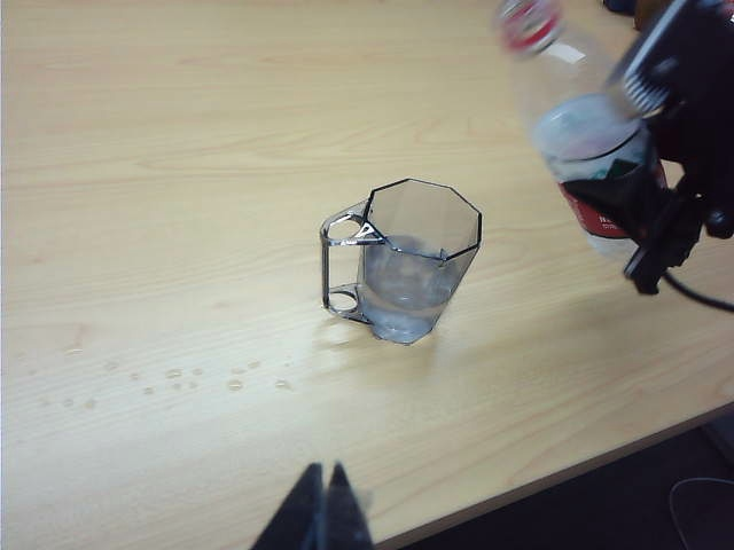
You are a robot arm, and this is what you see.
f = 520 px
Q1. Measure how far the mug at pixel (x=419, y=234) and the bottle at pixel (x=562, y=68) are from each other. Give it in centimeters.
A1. 14.7 cm

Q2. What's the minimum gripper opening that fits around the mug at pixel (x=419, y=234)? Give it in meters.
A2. 0.099 m

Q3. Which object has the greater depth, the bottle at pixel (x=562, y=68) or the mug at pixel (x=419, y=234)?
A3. the mug

